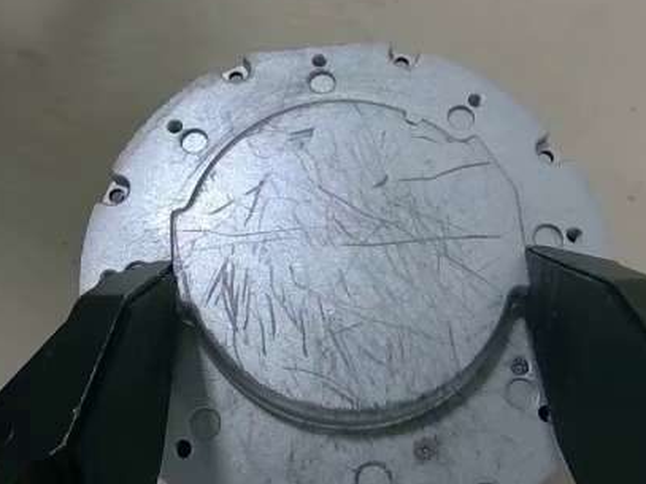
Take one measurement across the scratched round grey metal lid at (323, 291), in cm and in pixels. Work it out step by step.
Physical size ≈ 7.1 cm
Endpoints: (88, 235), (528, 340)
Apparent size = √((528 - 88)² + (340 - 235)²) = 452 px
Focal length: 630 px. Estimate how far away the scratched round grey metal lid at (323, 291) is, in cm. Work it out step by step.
Distance from the camera = focal length × physical size / apparent size = 630 × 7.1 / 452 = 9.9 cm
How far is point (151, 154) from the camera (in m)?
0.11
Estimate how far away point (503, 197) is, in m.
0.10
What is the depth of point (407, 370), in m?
0.09
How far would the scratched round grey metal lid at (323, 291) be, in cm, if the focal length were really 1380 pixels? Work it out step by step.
Distance from the camera = focal length × physical size / apparent size = 1380 × 7.1 / 452 = 21.7 cm
